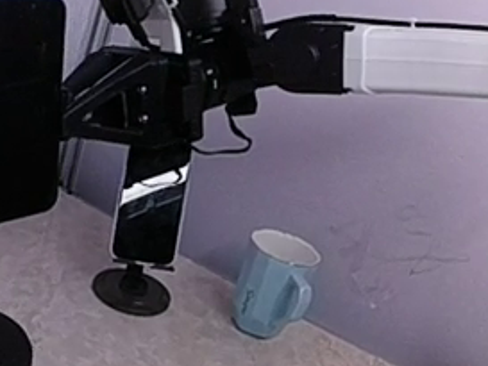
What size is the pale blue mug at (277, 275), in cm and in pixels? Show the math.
Real span ≈ 12.8 cm
Edges: (263, 338), (287, 234)
Span in pixels = √((287 − 263)² + (338 − 234)²) = 107 px
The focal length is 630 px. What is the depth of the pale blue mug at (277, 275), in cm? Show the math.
Depth = focal length × real span / span in pixels = 630 × 12.8 / 107 = 75.4 cm
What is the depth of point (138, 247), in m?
0.691
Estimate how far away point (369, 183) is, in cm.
82.5
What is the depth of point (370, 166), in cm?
82.0
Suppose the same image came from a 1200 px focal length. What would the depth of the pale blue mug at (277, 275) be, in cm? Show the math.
Depth = focal length × real span / span in pixels = 1200 × 12.8 / 107 = 143.6 cm
